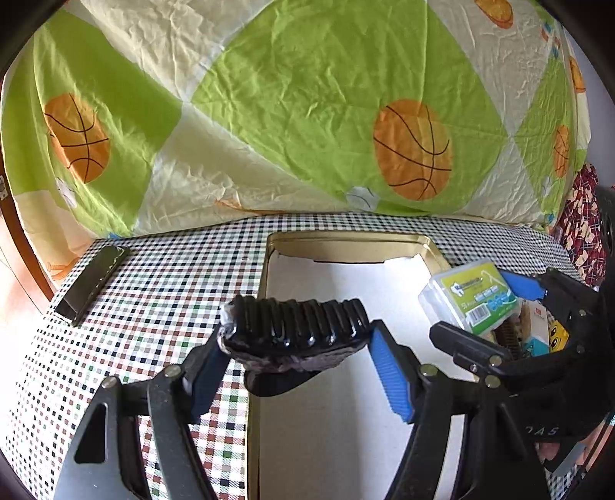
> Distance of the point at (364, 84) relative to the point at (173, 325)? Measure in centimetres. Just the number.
35.5
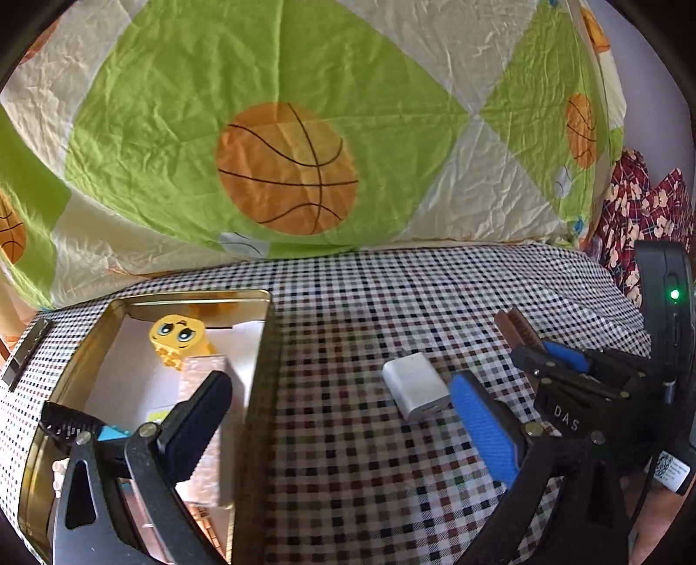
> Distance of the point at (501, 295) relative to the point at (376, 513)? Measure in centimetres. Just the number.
28.2
